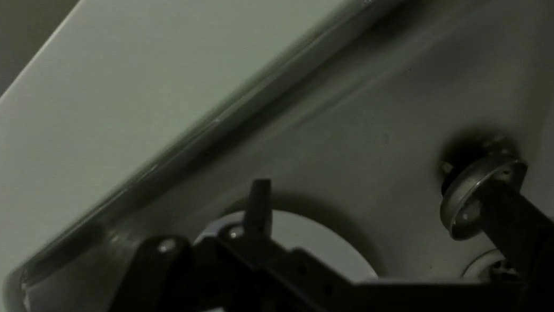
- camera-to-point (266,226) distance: 5 inches
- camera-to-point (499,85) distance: 11 inches
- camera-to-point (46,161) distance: 11 inches
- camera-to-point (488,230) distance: 6 inches
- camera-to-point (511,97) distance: 11 inches
